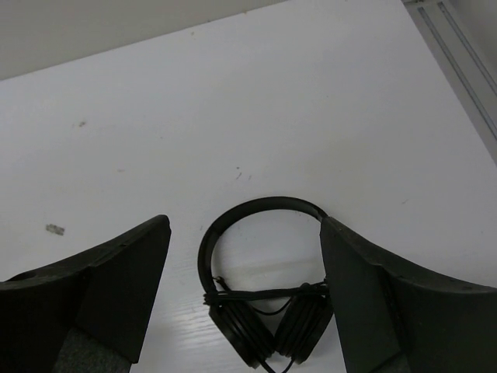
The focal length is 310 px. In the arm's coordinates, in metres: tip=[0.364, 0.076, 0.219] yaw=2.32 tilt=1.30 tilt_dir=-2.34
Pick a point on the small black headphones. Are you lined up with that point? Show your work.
Small black headphones: pixel (268, 334)
Where the gripper would land if it went straight down: (287, 277)
Gap right in the picture ≈ -0.013 m
Gap up in the picture ≈ -0.055 m
Picture right, in the arm's axes = (cos(yaw), sin(yaw)) = (cos(2.32), sin(2.32)) = (-0.681, 0.732)
Picture up, in the arm's axes = (-sin(yaw), cos(yaw)) = (-0.732, -0.681)
Move = gap right · picture right + gap up · picture up = -0.013 · (-0.681, 0.732) + (-0.055) · (-0.732, -0.681) = (0.049, 0.028) m
Goal = tip + move = (0.364, 0.076) + (0.049, 0.028) = (0.413, 0.104) m
Distance to move = √(0.049² + 0.028²) = 0.056 m
Lined up (within 0.02 m)? 0.056 ≥ 0.02, so no
